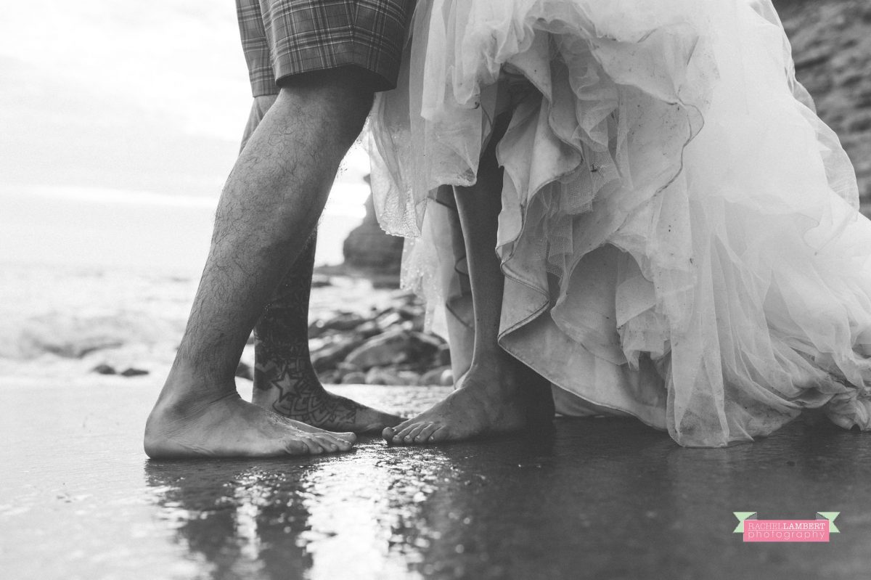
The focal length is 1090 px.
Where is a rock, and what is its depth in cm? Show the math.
Position in the image: (395, 349)
Opposite edges: (345, 357), (441, 341)
Size in pixels = sqrt((441 - 345)^2 + (357 - 341)^2) = 97 px
Actual size: about 38.0 cm
Distance = focal length * actual size / size in pixels = 1090 * 38.0 / 97 = 427.0 cm
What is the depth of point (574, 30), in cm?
128.7
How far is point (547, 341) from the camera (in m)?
1.466
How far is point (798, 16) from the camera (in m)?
4.351
